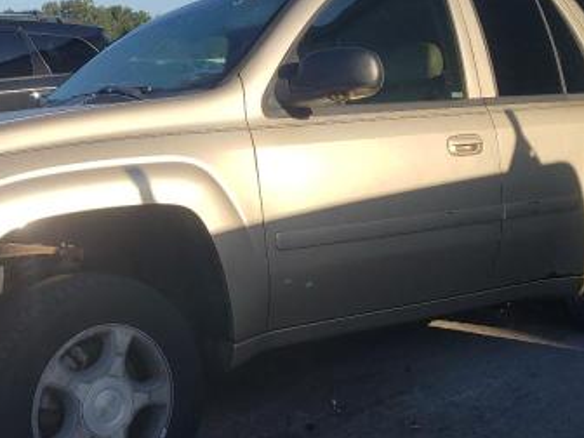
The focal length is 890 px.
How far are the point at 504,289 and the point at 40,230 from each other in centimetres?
212

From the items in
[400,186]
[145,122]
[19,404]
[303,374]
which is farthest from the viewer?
[303,374]

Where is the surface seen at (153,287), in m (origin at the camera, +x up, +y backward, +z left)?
(-0.23, -2.93, 0.46)

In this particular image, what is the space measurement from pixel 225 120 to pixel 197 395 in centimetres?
90

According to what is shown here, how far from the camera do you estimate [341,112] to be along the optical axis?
10.7ft

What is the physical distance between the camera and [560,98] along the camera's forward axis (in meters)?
4.12

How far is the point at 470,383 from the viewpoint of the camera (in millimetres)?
3833

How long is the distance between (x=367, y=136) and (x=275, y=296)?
706mm

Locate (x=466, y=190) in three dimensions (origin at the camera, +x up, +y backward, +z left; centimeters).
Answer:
(11, -359, -68)

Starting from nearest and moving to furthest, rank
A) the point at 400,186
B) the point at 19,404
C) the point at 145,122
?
the point at 19,404
the point at 145,122
the point at 400,186

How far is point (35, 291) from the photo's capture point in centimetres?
247

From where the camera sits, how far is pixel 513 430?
3358 millimetres

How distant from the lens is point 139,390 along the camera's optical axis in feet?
8.90

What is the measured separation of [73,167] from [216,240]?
522 millimetres

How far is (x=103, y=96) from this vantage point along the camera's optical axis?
3.28 meters

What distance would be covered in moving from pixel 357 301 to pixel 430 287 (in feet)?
1.27

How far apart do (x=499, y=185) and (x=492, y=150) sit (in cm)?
14

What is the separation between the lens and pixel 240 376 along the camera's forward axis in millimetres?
3990

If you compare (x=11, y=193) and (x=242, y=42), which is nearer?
(x=11, y=193)

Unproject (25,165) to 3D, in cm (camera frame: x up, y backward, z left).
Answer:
(15, -250, 77)

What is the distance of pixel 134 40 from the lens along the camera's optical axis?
13.0 ft

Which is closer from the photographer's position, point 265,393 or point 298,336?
point 298,336

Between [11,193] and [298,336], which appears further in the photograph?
[298,336]
